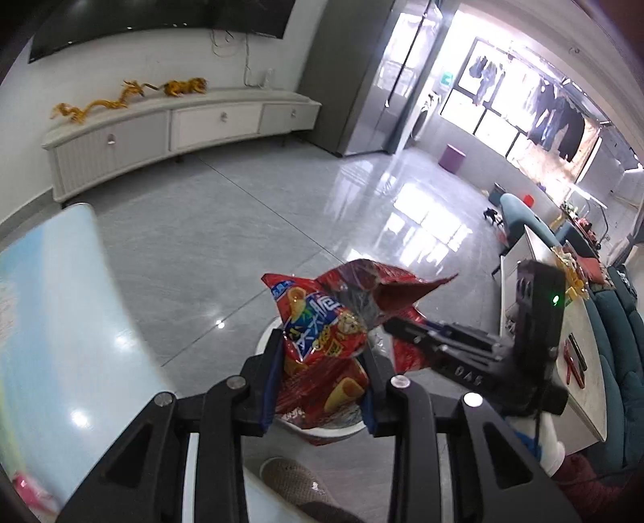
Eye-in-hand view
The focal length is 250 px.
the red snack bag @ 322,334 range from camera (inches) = 4
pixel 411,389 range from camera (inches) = 3
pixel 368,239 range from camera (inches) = 46
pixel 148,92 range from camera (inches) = 30
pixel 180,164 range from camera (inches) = 46
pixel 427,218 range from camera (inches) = 62
